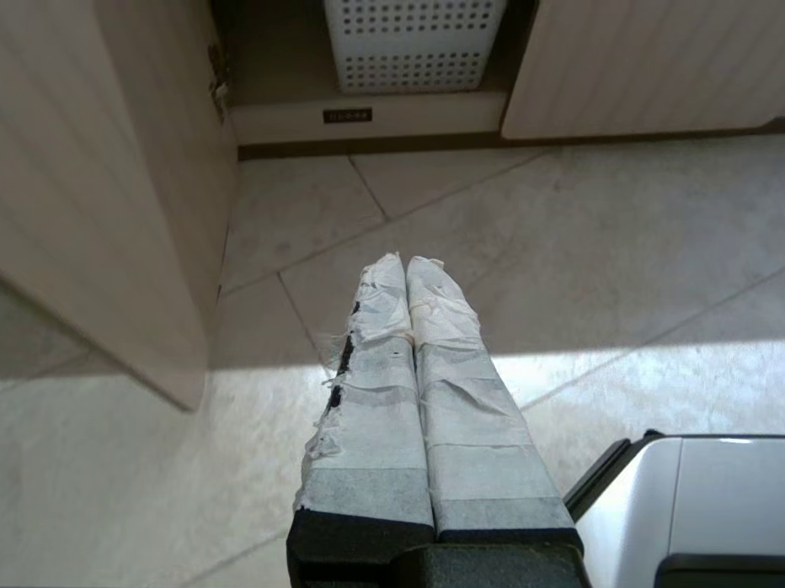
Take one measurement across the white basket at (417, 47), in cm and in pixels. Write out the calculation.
Actual size ≈ 21.9 cm
Opposite edges: (333, 47), (491, 47)
Size in the image = 491 - 333 = 158 px
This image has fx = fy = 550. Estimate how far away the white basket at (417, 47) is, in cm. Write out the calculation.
Depth = focal length * actual size / size in the image = 550 * 21.9 / 158 = 76.2 cm
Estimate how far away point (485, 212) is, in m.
0.826
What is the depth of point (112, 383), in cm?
73.1
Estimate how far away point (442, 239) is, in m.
0.811
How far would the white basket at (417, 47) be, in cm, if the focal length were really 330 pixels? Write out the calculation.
Depth = focal length * actual size / size in the image = 330 * 21.9 / 158 = 45.7 cm
